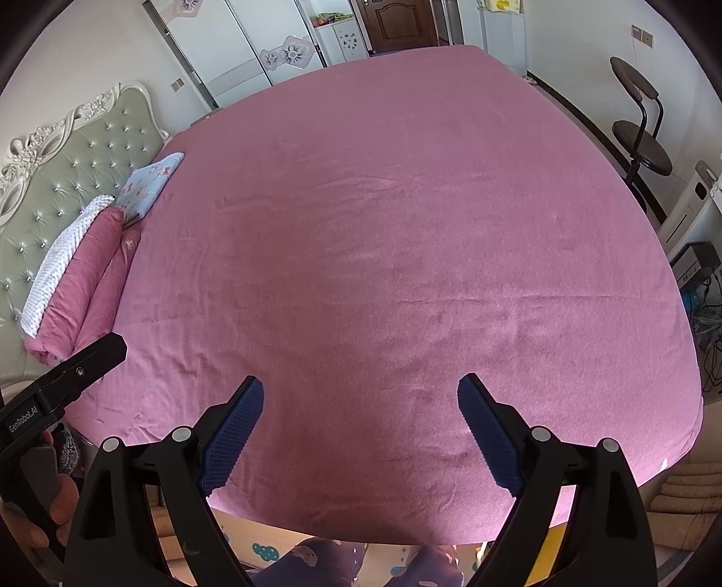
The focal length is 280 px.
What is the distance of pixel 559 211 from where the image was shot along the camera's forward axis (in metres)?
0.418

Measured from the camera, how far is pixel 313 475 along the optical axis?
35.1 cm

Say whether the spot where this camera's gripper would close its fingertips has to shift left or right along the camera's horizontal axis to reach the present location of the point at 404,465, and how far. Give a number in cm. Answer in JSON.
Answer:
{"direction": "right", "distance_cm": 6.1}

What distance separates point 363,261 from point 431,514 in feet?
1.398

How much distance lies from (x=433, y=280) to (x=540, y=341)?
0.198 m

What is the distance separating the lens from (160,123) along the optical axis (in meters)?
1.388

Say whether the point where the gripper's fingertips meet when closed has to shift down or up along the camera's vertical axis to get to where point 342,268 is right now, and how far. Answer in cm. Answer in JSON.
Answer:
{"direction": "up", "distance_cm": 10.0}

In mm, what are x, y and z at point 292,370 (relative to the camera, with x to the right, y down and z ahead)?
(-112, 113, 443)

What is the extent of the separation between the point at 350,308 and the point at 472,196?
1.064 ft

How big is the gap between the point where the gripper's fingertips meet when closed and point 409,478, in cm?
28.3

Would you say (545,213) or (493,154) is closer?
(545,213)

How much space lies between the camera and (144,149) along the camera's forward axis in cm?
120.9

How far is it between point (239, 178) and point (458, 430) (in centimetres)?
89.7

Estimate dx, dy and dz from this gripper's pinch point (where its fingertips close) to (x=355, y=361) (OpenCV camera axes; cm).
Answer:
(-0.7, 5.3, 29.2)

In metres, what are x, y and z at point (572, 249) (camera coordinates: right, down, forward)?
(0.381, -0.096, 0.381)

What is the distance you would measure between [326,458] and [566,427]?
350mm

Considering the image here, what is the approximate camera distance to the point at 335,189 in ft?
1.987

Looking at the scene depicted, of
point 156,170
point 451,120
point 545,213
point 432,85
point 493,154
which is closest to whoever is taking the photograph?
point 545,213

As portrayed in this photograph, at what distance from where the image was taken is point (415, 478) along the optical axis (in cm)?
31.5

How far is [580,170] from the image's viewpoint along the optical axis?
443 mm

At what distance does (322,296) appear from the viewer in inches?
19.24

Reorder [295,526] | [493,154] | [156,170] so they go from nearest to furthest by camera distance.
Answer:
[295,526]
[493,154]
[156,170]

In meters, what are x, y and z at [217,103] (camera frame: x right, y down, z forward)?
(-1.394, -1.966, 1.931)

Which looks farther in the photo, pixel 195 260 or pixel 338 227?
pixel 195 260

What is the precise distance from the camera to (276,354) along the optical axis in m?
0.467

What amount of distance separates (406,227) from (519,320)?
0.862 feet

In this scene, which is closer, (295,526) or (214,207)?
(295,526)
